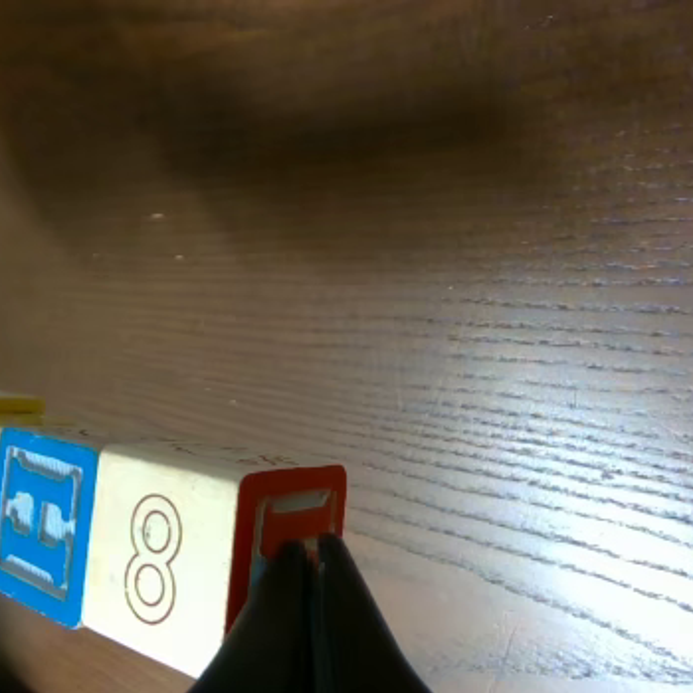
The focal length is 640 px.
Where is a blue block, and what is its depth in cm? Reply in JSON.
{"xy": [46, 466], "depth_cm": 10.8}
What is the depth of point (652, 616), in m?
0.172
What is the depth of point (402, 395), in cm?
19.8
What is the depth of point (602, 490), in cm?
17.0
